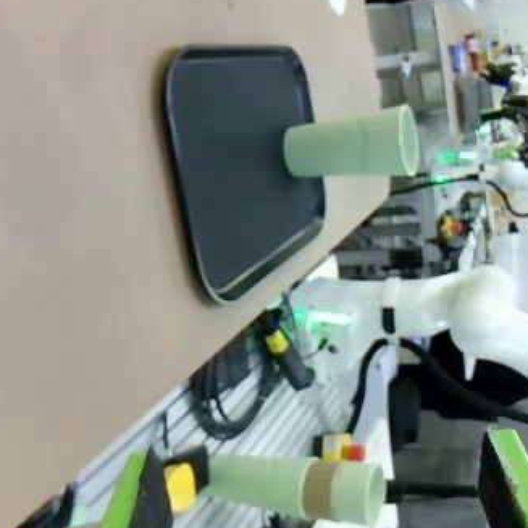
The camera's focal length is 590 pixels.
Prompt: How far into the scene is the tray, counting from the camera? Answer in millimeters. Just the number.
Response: 645

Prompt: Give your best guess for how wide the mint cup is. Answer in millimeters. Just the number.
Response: 71

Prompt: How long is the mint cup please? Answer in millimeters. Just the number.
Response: 174

